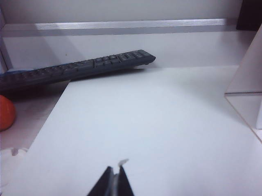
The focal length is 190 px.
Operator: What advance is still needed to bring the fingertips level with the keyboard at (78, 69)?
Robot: Roughly 344 millimeters.
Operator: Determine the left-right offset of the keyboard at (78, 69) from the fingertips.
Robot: 124 millimeters to the left.
